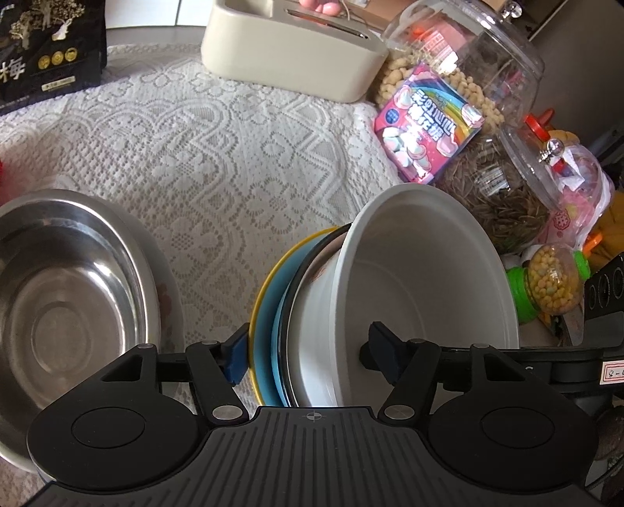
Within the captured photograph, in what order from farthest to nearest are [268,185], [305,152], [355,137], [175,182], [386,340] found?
[355,137], [305,152], [268,185], [175,182], [386,340]

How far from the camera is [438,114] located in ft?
1.021

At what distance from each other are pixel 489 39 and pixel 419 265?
372mm

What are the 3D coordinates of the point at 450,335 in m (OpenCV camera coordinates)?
(0.090, 0.052, 0.172)

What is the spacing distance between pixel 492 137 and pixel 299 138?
23.4cm

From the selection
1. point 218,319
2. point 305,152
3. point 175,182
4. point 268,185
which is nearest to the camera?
point 218,319

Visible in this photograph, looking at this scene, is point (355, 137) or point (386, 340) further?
point (355, 137)

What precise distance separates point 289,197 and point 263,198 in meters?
0.027

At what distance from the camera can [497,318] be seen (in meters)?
0.150

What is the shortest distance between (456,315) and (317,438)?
150 mm

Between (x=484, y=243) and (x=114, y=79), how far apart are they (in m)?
0.431

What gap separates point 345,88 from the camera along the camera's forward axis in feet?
1.159

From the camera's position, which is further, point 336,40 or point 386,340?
point 336,40

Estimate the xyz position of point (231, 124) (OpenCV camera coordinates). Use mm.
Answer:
(-90, -146, 290)

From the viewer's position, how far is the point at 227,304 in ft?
0.698

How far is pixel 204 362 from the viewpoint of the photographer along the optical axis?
0.082m

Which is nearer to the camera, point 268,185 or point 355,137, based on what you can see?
point 268,185

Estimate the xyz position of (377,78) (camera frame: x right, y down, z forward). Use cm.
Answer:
(9.8, -27.3, 37.7)

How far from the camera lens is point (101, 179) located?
208 mm

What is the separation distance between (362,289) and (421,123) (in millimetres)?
279

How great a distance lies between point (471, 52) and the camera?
296 mm

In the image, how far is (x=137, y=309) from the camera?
14.2cm

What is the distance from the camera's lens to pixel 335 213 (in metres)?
0.290
